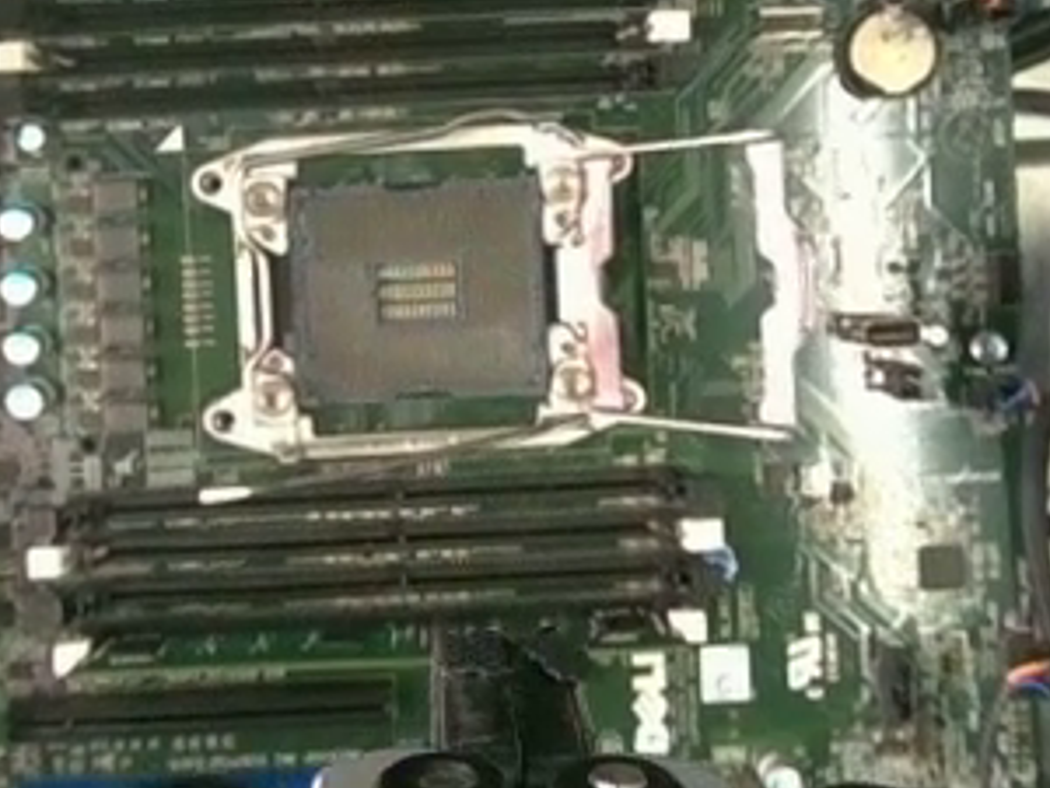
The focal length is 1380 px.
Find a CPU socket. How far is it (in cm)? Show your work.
Location: (421, 295)
Opposite edges: (239, 301), (602, 280)
Apparent size = sqrt((602 - 239)^2 + (301 - 280)^2) = 364 px
Real size ≈ 8.4 cm
Distance = focal length * real size / apparent size = 1380 * 8.4 / 364 = 31.8 cm
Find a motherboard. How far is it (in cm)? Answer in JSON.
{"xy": [327, 313], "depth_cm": 32.3}
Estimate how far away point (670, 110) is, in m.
0.323
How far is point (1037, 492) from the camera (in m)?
0.319
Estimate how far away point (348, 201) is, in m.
0.322
